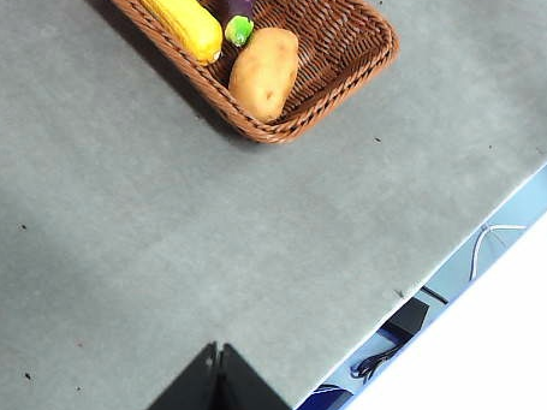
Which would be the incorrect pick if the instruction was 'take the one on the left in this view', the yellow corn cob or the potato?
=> The potato
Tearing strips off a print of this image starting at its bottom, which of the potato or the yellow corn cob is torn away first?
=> The potato
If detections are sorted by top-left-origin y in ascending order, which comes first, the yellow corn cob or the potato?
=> The yellow corn cob
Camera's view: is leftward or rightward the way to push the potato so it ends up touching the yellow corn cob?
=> Leftward
